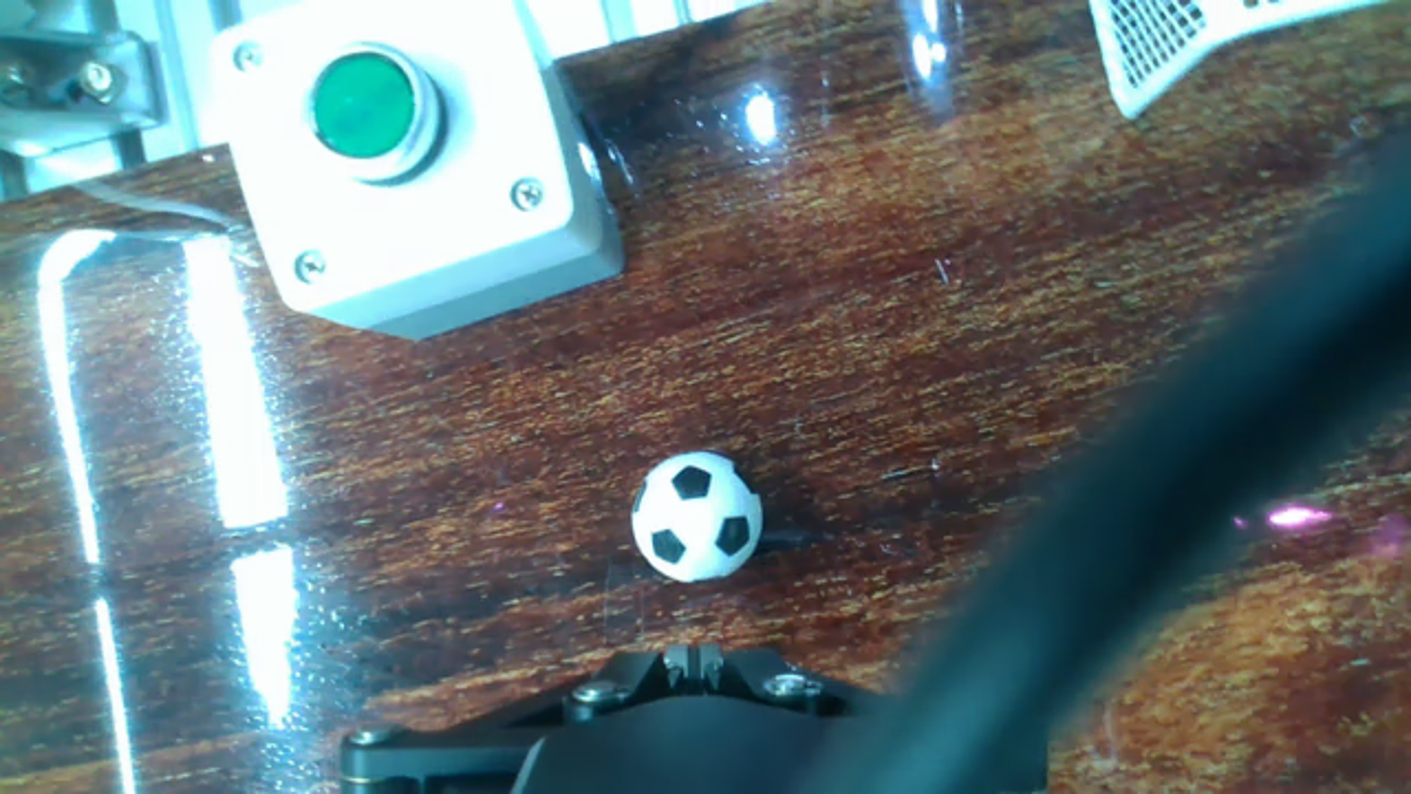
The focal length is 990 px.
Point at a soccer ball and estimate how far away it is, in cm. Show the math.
Pixel: (697, 514)
Edges: (655, 467), (736, 570)
Span in the image = sqrt((736 - 655)**2 + (570 - 467)**2) = 131 px
Actual span ~ 3.5 cm
Depth = focal length * actual span / span in the image = 990 * 3.5 / 131 = 26.5 cm
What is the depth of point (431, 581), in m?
0.298
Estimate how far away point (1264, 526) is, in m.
0.281
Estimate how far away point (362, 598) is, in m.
0.299
